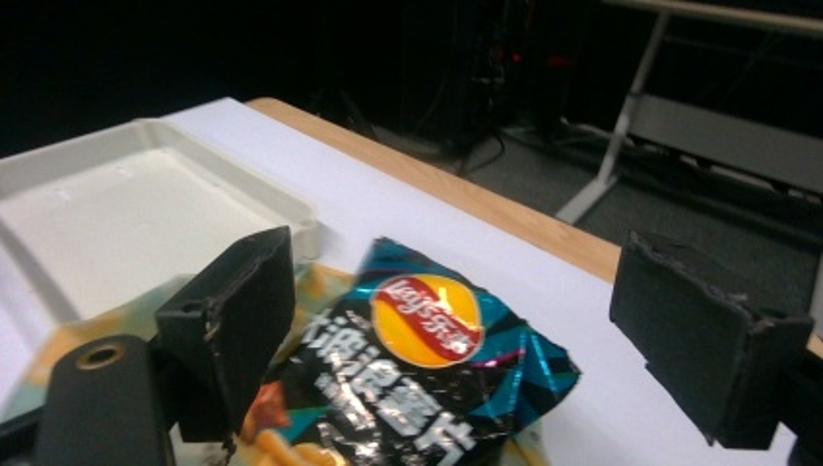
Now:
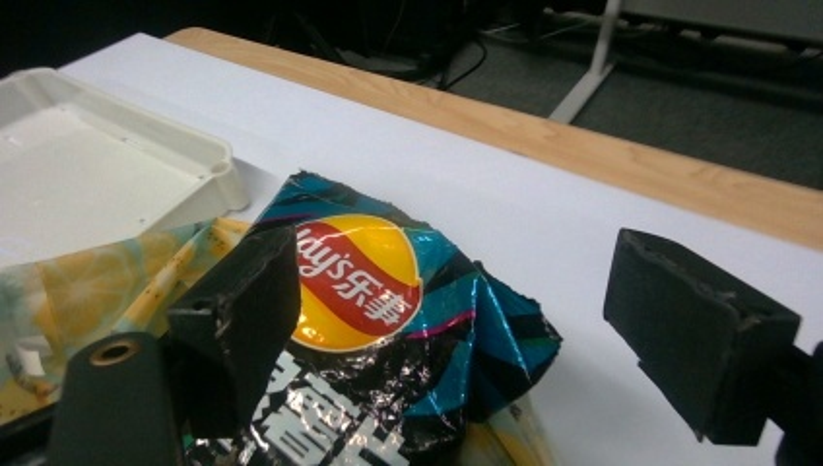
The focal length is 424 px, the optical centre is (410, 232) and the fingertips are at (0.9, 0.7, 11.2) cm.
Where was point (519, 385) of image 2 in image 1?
[548, 402]
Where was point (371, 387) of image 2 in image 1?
[447, 393]
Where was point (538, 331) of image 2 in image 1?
[565, 367]
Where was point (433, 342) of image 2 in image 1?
[489, 369]
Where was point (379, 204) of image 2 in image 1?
[448, 271]
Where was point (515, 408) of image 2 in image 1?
[534, 435]
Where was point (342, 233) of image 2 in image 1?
[429, 287]
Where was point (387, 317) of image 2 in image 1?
[457, 349]
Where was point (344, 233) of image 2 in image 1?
[430, 287]
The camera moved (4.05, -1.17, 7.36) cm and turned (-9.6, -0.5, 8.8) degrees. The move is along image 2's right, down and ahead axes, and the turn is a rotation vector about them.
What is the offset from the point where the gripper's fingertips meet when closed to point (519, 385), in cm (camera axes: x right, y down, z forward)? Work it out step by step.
Match in image 1: (548, 402)
Lens distortion: small
Corrected for the turn = (548, 402) rotated by (9.6, 0.5, -8.8) degrees = (564, 303)
Shift in y = 303 − 385 = -82 px
Pixels from centre = 303 − 232 = 71 px
Depth = (focal length × move down − pixels from centre × move ahead) / shift = (424 × (-1.17) − 71 × 7.36) / (-82) = (-496.08 − 522.56) / (-82) = -1018.64 / (-82) = 12.4 cm
Right of the camera = (x − centre x) × depth / focal length = (519 − 410) × 12.4 / 424 = 3.2 cm
Down from the camera = (y − centre y) × depth / focal length = (385 − 232) × 12.4 / 424 = 4.5 cm
From the fingertips = (right, down, depth) − fingertips = (3.2, 4.5, 12.4) − (0.9, 0.7, 11.2) = (2.3, 3.8, 1.2) cm
Between the fingers? no
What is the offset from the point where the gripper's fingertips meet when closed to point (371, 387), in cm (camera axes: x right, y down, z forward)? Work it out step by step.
Match in image 1: (447, 393)
Lens distortion: small
Corrected for the turn = (447, 393) rotated by (9.6, 0.5, -8.8) degrees = (467, 309)
Shift in x = 467 − 371 = 96 px
Pixels from centre = 467 − 410 = 57 px
Depth = (focal length × move right − pixels from centre × move ahead) / shift = (424 × 4.05 − 57 × 7.36) / 96 = (1717.2 − 419.52) / 96 = 1297.68 / 96 = 13.5 cm
Right of the camera = (x − centre x) × depth / focal length = (371 − 410) × 13.5 / 424 = -1.2 cm
Down from the camera = (y − centre y) × depth / focal length = (387 − 232) × 13.5 / 424 = 4.9 cm
From the fingertips = (right, down, depth) − fingertips = (-1.2, 4.9, 13.5) − (0.9, 0.7, 11.2) = (-2.1, 4.2, 2.3) cm
Between the fingers? no
